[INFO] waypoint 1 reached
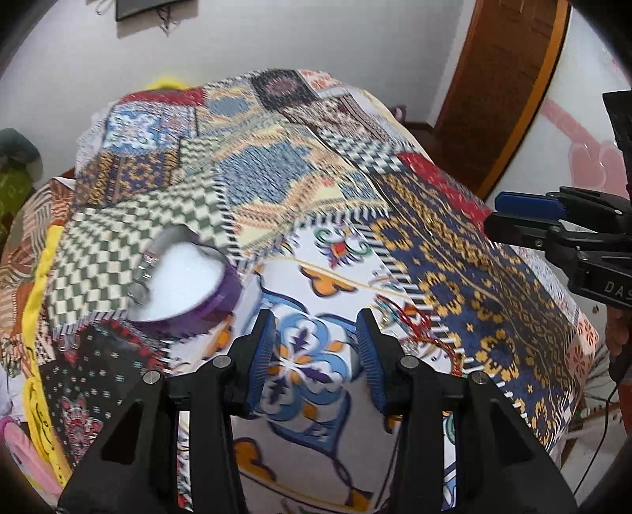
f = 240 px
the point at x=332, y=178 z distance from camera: 24.8cm
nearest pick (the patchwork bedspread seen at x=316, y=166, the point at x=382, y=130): The patchwork bedspread seen at x=316, y=166
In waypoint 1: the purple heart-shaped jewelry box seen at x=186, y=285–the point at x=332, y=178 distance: 17.7cm
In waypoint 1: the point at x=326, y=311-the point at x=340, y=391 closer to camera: The point at x=340, y=391
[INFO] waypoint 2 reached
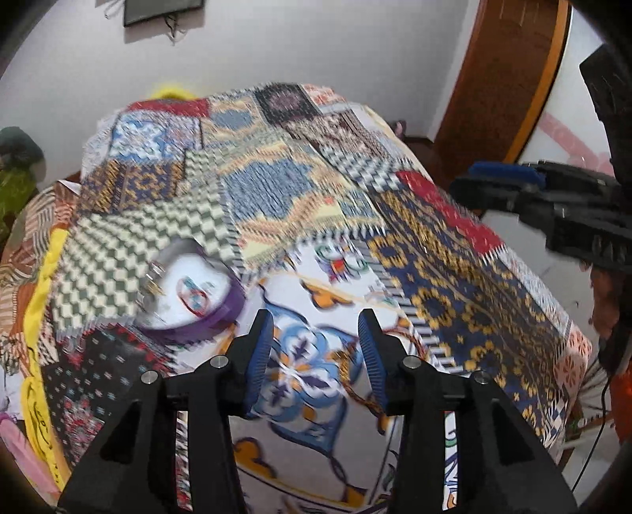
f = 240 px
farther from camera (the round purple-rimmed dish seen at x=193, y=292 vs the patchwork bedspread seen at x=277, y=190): The patchwork bedspread
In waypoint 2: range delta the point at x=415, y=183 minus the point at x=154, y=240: 11.4cm
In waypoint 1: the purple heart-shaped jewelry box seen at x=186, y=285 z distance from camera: 17.3cm
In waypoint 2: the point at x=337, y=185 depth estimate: 28.9cm
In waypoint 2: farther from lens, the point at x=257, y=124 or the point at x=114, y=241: The point at x=257, y=124
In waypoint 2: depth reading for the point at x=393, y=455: 9.6cm
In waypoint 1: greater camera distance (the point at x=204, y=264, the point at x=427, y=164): The point at x=427, y=164
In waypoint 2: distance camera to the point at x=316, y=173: 30.1cm
